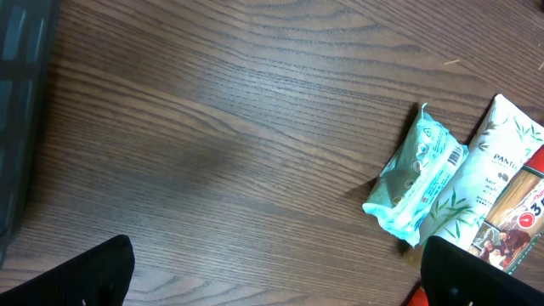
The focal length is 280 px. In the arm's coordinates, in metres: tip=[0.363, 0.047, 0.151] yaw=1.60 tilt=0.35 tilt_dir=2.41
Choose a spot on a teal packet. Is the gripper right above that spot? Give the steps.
Teal packet: pixel (429, 156)
Spot straight below the gripper: (228, 155)
Error right in the image ~ 0.187 m
Error up in the image ~ -0.003 m
Image right, in the arm's axes = (cos(yaw), sin(yaw)) = (cos(1.60), sin(1.60)) = (-0.029, 1.000)
Image up, in the arm's axes = (-sin(yaw), cos(yaw)) = (-1.000, -0.029)
Move = error right * image right + error up * image up = 0.187 * (-0.029, 1.000) + (-0.003) * (-1.000, -0.029) = (-0.002, 0.187) m
Goal = tip + move = (0.363, 0.047) + (-0.002, 0.187) = (0.361, 0.234) m
Length of the move = sqrt((-0.002)**2 + 0.187**2) = 0.187 m
Lined up (within 0.02 m)? 0.187 >= 0.02, so no
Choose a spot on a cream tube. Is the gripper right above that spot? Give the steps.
Cream tube: pixel (507, 141)
Spot straight below the gripper: (228, 155)
Error right in the image ~ 0.286 m
Error up in the image ~ 0.008 m
Image right, in the arm's axes = (cos(yaw), sin(yaw)) = (cos(1.60), sin(1.60)) = (-0.029, 1.000)
Image up, in the arm's axes = (-sin(yaw), cos(yaw)) = (-1.000, -0.029)
Move = error right * image right + error up * image up = 0.286 * (-0.029, 1.000) + 0.008 * (-1.000, -0.029) = (-0.016, 0.286) m
Goal = tip + move = (0.363, 0.047) + (-0.016, 0.286) = (0.347, 0.333) m
Length of the move = sqrt((-0.016)**2 + 0.286**2) = 0.286 m
Lined up (within 0.02 m)? 0.286 >= 0.02, so no
